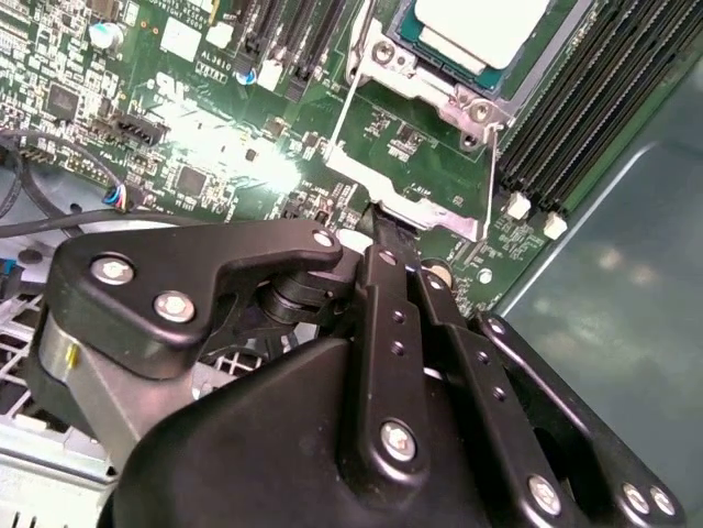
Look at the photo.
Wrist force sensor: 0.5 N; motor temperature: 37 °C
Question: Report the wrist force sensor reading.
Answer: 0.5 N

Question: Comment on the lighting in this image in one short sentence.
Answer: A bright glare washes out part of the circuit board.

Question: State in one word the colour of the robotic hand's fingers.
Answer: Black

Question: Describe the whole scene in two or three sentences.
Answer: A black robotic hand with several jointed fingers reaches over a green circuit board fitted with chips, slots and a processor socket. Metal latch parts and levers sit around the socket, with long dark slots beside it. Cables run along the left, and a plain grey surface lies to the right of the board.

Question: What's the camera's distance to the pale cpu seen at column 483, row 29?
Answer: 16.1 centimeters.

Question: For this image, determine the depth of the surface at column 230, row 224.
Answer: 10.0 centimeters.

